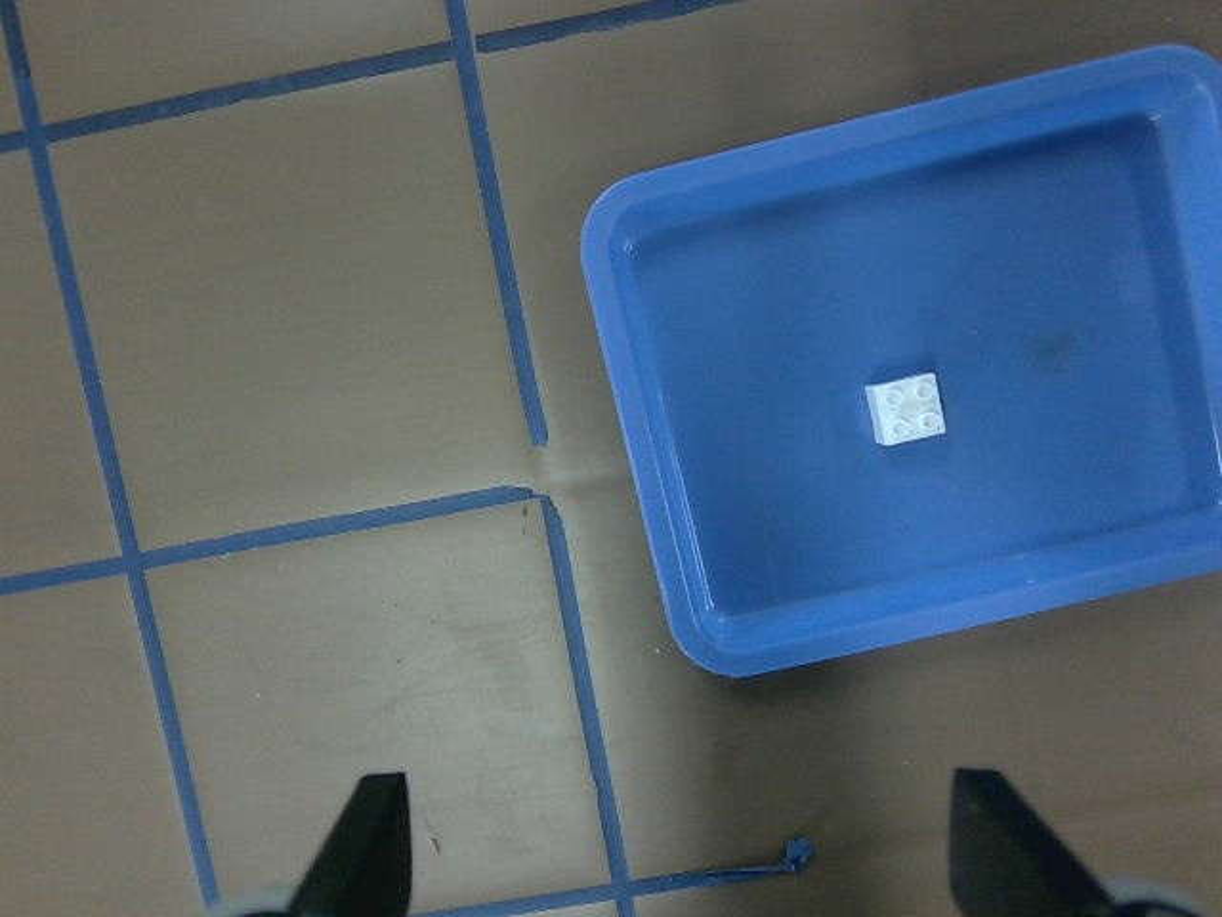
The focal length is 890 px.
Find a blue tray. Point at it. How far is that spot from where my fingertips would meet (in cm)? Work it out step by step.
Where the fingertips would meet: at (684, 779), depth ~ 16.0 cm
Blue tray: at (1012, 239), depth ~ 47.2 cm
Ahead = object depth - fingertip depth = 47.2 - 16.0 = 31.2 cm
Right of the fingertips ~ 19.9 cm
Down from the fingertips ~ -17.6 cm
Total distance = sqrt(ahead**2 + right**2 + down**2) = sqrt(31.2**2 + 19.9**2 + (-17.6)**2) = 41.0 cm
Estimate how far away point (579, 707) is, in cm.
50.4
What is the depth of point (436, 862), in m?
0.515
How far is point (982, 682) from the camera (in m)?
0.496
